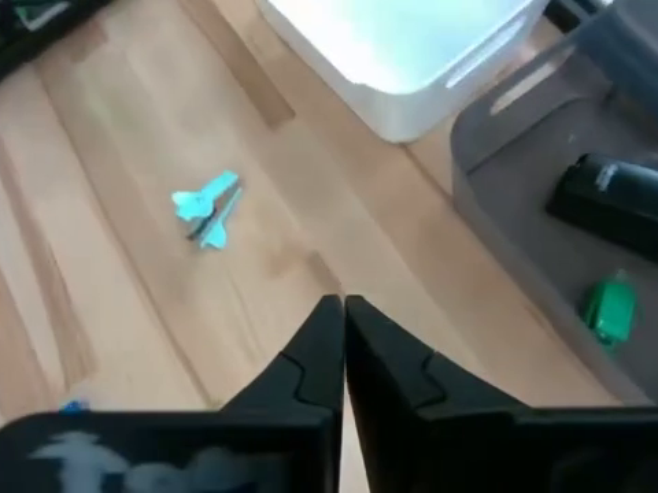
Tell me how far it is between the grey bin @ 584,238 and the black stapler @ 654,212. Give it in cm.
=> 4.6 centimetres or so.
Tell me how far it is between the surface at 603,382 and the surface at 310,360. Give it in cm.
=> 25.6 centimetres or so.
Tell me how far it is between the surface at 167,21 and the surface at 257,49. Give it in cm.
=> 9.1 centimetres or so.
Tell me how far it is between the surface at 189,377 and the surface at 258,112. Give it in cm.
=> 20.1 centimetres or so.
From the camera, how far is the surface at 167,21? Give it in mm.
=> I'd say 375 millimetres.
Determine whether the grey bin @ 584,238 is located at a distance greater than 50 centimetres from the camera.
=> no
